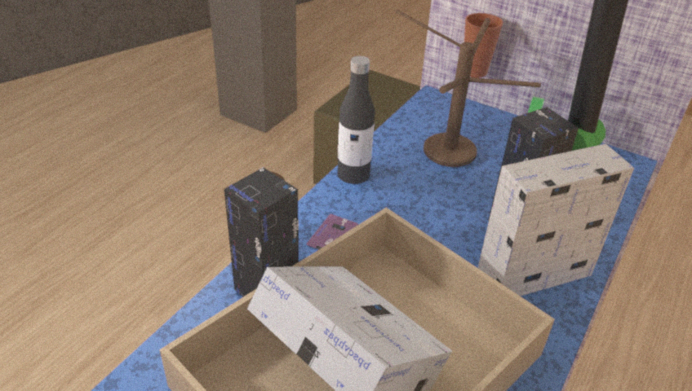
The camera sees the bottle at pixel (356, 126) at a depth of one hundred nine centimetres.
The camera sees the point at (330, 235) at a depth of one hundred six centimetres.
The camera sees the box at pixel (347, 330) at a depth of seventy-three centimetres.
